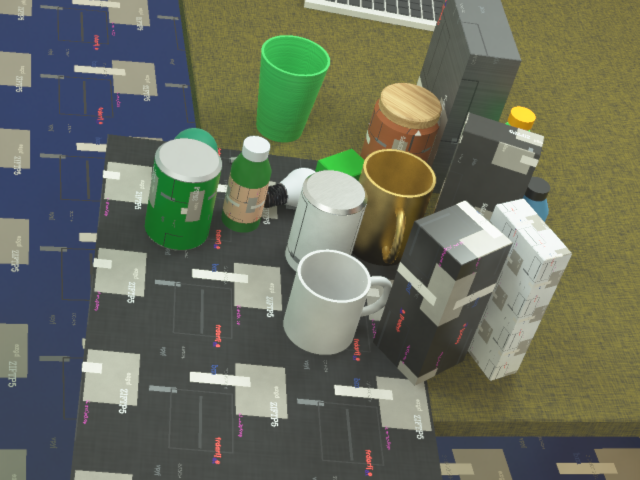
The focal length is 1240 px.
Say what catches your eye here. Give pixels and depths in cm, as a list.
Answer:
- box (467, 71): 146.1 cm

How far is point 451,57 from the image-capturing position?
1518mm

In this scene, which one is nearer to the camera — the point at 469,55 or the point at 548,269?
the point at 548,269

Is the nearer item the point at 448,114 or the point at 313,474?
the point at 313,474

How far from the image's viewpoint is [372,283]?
1.34 meters

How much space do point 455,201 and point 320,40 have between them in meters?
0.47

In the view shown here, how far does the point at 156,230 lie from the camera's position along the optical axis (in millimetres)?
1396

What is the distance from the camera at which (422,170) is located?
1.45m

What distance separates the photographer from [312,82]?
1.53 meters

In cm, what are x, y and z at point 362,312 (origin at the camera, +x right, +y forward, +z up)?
(4.7, 136.8, -8.0)

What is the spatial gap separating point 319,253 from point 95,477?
34.3 cm

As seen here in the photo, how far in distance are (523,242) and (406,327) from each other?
15.4cm

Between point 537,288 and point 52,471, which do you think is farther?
point 52,471

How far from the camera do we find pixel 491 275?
127.4 centimetres

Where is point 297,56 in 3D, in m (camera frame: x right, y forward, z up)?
(-0.029, 1.592, 0.235)

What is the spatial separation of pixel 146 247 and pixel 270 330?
0.581 ft

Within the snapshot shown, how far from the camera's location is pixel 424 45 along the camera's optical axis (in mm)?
1845

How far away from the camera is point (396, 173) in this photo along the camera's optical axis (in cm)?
147.6
